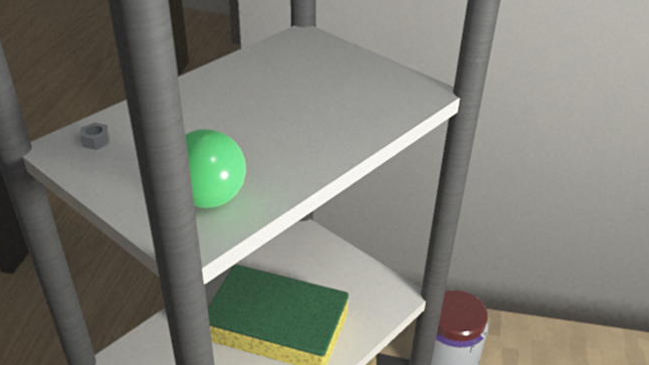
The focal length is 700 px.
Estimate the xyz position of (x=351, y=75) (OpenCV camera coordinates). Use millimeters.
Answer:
(20, -78, 510)

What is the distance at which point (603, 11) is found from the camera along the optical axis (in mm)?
917

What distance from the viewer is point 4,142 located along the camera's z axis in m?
0.412

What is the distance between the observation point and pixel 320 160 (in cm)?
42.6

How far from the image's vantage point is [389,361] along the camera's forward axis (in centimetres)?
83.3

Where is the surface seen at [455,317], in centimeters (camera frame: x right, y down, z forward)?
(14.1, 14.6, 74.3)

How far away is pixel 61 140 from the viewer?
436mm

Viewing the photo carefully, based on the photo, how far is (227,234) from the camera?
14.62 inches

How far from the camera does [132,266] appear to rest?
6.355 feet

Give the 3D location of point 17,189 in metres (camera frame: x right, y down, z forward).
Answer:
(-0.190, 0.004, 0.433)

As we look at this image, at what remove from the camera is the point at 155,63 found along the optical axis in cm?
25.9

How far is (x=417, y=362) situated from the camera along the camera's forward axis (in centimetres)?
66.8
